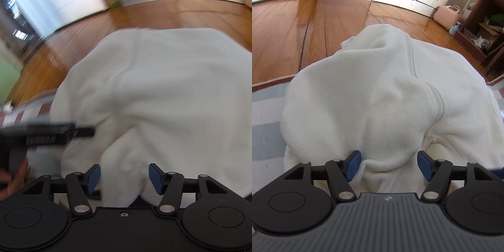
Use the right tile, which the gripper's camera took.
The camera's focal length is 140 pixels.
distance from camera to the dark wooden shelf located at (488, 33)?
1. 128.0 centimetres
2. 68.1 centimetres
2
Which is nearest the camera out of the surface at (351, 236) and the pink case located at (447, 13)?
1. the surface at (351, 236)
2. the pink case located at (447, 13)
1
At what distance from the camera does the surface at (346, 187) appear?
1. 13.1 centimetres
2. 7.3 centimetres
2
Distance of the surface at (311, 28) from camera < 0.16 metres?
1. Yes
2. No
2
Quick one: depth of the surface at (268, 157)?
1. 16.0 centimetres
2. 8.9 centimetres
1
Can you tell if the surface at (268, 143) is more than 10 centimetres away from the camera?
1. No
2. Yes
2
